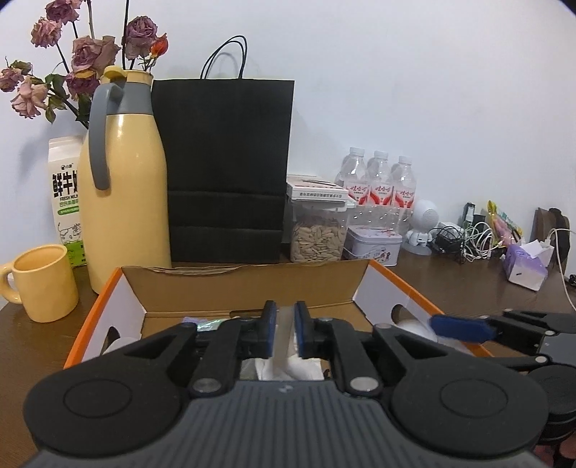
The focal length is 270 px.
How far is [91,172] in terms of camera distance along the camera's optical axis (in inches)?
10.12

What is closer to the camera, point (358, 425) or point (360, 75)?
point (358, 425)

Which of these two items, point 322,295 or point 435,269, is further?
point 435,269

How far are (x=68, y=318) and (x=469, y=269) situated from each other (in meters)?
0.78

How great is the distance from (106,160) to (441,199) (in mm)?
750

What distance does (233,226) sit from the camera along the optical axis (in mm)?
461

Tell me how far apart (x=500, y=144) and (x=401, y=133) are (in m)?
0.42

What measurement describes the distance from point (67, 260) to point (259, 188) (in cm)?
32.3

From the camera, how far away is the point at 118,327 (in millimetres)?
213

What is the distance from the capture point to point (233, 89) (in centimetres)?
39.2

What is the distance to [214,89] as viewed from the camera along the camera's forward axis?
390 mm

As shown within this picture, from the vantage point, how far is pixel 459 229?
58.5cm

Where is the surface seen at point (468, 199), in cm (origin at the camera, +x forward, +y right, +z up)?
(66.4, 54.4, 12.2)

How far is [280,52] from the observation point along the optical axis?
1.526 feet

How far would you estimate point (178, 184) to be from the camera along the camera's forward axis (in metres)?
0.43

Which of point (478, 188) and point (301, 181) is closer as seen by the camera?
point (301, 181)

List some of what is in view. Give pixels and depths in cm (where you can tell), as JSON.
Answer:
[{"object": "open cardboard box", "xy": [118, 305], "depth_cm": 22.9}, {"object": "yellow jug", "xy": [122, 187], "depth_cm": 27.9}, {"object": "yellow mug", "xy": [45, 281]}, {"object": "black paper bag", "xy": [223, 169], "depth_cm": 43.2}, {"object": "seed jar", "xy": [316, 234], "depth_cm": 47.6}, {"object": "tin", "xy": [373, 244], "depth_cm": 49.6}]

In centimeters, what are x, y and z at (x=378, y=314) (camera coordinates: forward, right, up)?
(32.2, 11.9, -9.5)
